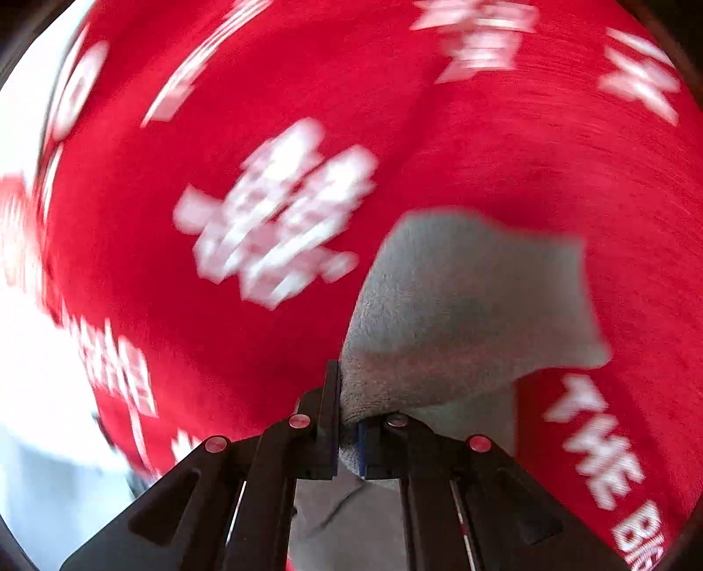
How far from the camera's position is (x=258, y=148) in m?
0.23

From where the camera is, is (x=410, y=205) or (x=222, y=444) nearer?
(x=222, y=444)

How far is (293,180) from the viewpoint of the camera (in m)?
0.25

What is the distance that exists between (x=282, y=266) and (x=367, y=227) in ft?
0.35

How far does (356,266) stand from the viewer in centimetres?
31.1

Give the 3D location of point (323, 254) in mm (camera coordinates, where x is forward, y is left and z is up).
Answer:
(299, 24, 51)

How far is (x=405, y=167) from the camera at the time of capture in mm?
253

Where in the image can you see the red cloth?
(527,145)

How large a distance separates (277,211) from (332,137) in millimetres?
95

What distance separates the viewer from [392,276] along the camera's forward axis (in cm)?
13.6

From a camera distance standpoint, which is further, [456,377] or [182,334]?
[182,334]

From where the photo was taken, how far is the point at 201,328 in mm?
342

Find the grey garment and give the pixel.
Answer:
(475, 298)

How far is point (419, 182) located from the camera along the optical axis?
0.26 m

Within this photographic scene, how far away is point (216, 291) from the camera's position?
0.31 meters

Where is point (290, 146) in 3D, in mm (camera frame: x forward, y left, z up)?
(235, 55, 152)

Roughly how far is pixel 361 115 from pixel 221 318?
0.30 meters

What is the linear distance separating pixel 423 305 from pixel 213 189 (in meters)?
0.25

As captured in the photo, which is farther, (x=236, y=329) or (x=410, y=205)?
(x=236, y=329)
